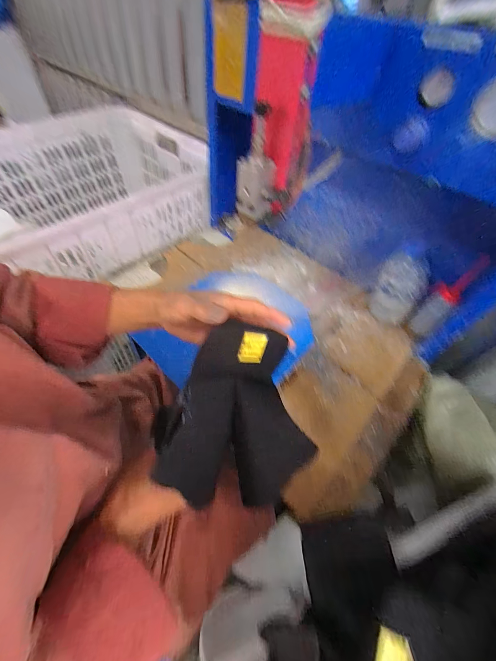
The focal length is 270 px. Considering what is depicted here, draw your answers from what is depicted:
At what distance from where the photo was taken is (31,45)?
1.137 metres

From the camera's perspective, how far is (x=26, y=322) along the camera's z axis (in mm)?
305

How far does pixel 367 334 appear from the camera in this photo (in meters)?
0.575

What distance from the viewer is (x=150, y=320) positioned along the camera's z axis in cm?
33.3

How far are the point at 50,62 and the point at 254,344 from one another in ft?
5.846

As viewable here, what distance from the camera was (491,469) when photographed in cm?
45.1

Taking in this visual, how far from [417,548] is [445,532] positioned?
0.040 meters

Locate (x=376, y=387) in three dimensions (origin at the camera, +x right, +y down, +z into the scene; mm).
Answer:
(239, 105, 509)

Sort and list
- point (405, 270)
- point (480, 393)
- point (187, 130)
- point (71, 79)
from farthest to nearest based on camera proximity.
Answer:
point (71, 79)
point (187, 130)
point (480, 393)
point (405, 270)

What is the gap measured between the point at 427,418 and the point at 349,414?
15.5cm

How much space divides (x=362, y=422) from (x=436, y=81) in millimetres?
504

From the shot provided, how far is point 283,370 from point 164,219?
52.7 centimetres

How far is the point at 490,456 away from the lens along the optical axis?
1.503 ft

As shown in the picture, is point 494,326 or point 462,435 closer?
point 462,435

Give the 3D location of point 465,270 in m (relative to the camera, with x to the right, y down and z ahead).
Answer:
(0.389, -0.110, 0.475)

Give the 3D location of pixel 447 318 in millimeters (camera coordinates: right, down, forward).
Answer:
(381, -25, 514)

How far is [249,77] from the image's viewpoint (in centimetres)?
49.4

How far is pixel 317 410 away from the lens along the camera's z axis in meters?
0.472

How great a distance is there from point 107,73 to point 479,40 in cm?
122.6

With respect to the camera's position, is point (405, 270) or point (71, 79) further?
point (71, 79)

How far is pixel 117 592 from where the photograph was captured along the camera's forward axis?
0.819ft

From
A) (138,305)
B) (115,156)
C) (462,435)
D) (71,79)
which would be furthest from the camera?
(71,79)
